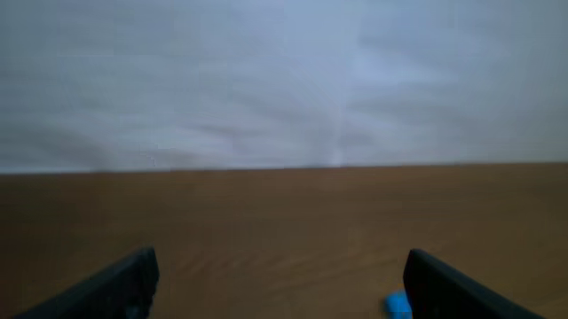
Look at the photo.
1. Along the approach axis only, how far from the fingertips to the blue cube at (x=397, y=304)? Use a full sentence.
The forward distance from the fingertips along the tool axis to the blue cube at (x=397, y=304) is 20.5 cm.
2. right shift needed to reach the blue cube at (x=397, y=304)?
yes
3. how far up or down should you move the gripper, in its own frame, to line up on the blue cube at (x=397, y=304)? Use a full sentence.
The up/down move of the end effector in its own frame that lines it up with the blue cube at (x=397, y=304) is 28.3 cm down.
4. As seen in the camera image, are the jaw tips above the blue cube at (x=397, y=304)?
Yes.
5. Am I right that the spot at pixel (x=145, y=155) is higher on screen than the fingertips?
Yes.
